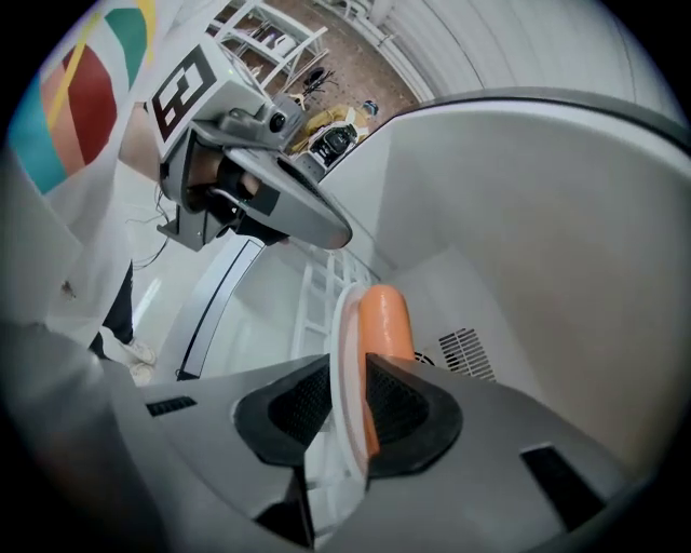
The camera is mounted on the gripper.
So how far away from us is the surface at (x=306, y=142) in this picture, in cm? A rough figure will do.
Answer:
about 121 centimetres
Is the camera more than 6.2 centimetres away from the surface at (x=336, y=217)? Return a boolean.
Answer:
true
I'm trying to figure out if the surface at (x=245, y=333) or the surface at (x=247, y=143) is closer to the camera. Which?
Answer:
the surface at (x=247, y=143)
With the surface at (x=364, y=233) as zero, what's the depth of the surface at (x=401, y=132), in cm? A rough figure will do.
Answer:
about -10 centimetres
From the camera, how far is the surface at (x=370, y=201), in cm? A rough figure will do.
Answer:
about 19 centimetres
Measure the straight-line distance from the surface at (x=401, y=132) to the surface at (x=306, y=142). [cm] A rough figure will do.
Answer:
about 157 centimetres
